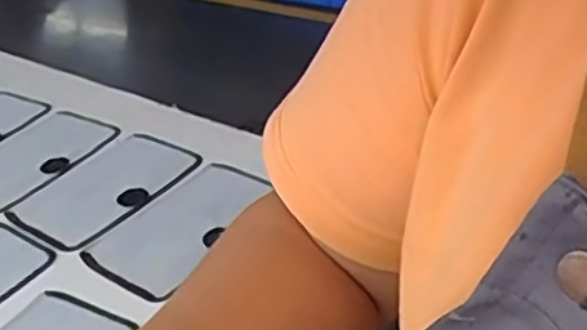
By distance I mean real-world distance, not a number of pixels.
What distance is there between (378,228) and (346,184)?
0.078ft

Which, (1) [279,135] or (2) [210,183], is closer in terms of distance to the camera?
(1) [279,135]

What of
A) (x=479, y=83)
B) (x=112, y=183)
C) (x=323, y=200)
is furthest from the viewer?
(x=112, y=183)

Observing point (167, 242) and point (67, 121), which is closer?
point (167, 242)

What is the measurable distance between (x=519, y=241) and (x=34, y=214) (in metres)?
0.78

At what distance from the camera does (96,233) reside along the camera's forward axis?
84.8cm

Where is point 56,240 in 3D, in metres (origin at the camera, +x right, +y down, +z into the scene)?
(-0.264, 0.084, 0.840)

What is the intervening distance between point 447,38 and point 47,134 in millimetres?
894

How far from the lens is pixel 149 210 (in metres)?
0.88

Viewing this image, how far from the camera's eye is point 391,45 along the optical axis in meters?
0.27

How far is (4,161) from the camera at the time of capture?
992 millimetres

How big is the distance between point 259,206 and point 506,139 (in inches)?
7.09

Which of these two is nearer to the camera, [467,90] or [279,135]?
[467,90]

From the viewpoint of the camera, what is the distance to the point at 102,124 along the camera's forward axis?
40.81 inches

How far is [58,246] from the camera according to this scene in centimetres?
83.3

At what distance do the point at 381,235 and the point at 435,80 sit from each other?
8.8 centimetres

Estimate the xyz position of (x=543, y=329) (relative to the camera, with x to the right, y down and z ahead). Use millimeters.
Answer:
(64, 42, 194)

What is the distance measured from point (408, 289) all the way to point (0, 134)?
3.038 feet

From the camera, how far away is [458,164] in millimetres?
234

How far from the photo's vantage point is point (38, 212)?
0.89 metres

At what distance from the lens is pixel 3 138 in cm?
104.4

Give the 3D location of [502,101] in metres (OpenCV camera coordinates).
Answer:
(0.062, -0.019, 0.223)

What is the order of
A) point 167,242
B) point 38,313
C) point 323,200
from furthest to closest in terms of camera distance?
point 167,242 > point 38,313 > point 323,200
